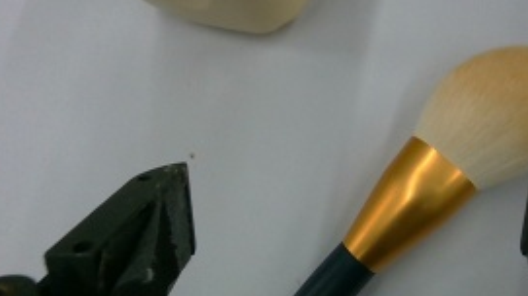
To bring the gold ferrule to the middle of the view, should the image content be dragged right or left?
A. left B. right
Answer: A.
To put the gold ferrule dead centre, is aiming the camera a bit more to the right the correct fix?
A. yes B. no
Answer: A.
